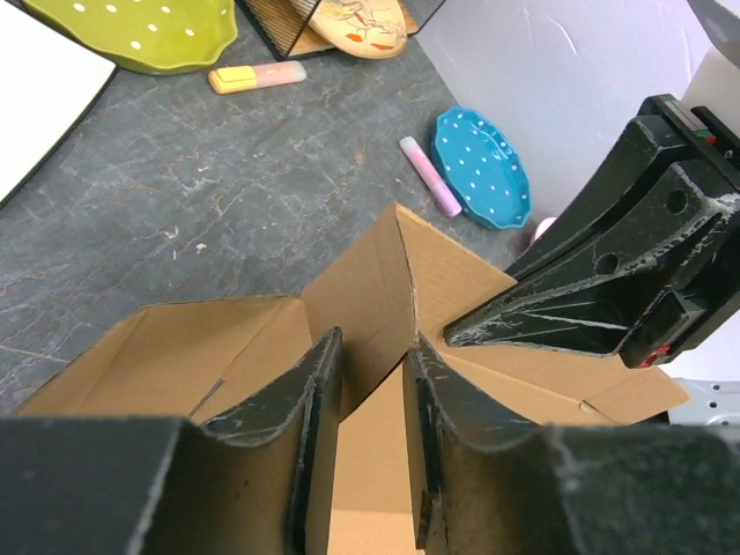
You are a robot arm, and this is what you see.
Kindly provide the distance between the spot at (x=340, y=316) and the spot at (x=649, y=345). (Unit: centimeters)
13.4
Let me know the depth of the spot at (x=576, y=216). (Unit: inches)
7.4
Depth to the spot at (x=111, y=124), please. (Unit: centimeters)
36.6
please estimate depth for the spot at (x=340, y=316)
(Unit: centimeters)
17.0
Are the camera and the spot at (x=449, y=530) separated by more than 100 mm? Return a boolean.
False
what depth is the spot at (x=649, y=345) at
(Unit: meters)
0.194
